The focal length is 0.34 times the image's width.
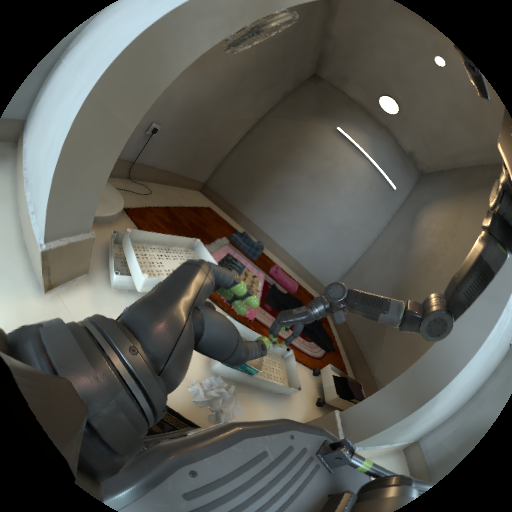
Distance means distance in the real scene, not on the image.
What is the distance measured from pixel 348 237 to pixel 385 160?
51.27 inches

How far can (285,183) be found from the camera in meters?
2.032

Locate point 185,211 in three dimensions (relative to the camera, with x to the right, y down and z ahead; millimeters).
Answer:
(-551, -348, 1265)

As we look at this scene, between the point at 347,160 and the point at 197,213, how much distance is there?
195.8 cm

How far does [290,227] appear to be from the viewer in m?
2.163

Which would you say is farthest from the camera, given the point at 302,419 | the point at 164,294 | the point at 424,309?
the point at 302,419

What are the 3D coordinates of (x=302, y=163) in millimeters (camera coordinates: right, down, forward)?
(583, -1161, 1937)

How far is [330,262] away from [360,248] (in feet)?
1.576

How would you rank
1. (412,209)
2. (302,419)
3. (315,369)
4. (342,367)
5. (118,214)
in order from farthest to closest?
(412,209) → (342,367) → (315,369) → (118,214) → (302,419)

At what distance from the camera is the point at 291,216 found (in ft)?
6.978

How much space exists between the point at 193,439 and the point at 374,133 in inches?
119.20

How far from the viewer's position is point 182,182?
1.659 m

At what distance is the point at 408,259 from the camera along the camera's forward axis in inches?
49.91

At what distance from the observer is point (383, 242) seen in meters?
1.824

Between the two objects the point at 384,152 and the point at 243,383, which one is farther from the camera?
the point at 384,152

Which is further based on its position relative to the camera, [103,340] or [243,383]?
[243,383]

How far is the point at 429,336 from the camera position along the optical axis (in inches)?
9.21

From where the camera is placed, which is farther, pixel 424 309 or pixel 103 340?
pixel 424 309

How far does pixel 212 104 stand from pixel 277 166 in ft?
3.775

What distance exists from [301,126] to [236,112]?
929 mm

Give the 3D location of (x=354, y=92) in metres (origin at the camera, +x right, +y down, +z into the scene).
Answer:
(1.376, -2.283, 1.393)

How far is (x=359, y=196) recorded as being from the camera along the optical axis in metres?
1.936

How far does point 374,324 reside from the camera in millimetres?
1201
